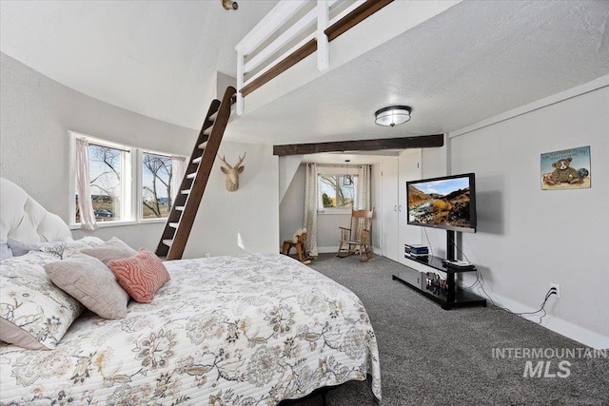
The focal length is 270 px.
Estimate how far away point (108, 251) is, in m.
1.688
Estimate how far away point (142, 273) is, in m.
1.480
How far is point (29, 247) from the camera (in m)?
1.572
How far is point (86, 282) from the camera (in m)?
1.231
